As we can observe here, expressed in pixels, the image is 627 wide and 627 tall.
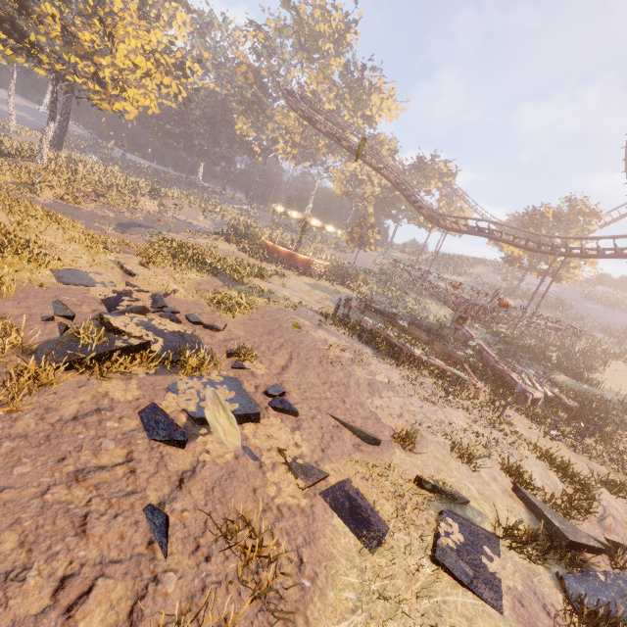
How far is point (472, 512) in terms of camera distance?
21.1 feet

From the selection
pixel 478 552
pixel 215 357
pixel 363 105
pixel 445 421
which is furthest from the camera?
pixel 363 105

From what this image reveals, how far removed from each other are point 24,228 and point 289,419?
1218cm

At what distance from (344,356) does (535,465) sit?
6385 millimetres

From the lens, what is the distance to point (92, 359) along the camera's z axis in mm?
6250

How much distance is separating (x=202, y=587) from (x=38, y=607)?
4.86 ft

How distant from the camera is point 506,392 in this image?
14.2m

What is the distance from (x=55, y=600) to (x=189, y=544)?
130 cm

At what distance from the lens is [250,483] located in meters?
5.10

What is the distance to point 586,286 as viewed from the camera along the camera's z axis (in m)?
66.2

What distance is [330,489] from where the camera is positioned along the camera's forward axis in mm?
5539

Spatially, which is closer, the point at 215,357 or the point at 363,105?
the point at 215,357

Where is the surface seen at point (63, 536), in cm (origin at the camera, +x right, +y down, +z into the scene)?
(-280, 249, 351)

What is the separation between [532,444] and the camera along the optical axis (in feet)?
32.8

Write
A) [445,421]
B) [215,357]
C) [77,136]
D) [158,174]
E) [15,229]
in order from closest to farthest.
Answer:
1. [215,357]
2. [445,421]
3. [15,229]
4. [158,174]
5. [77,136]

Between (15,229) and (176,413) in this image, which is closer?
(176,413)

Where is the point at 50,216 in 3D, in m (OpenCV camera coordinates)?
(-11.08, -4.11, 13.21)

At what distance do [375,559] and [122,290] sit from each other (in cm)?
1010

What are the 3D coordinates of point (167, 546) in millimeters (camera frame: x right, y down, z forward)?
(-1766, 2805, 3779)

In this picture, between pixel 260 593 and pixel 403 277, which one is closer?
pixel 260 593

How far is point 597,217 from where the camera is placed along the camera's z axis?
35562 mm

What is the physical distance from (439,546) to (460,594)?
614 millimetres

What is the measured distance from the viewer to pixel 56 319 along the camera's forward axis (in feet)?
24.6
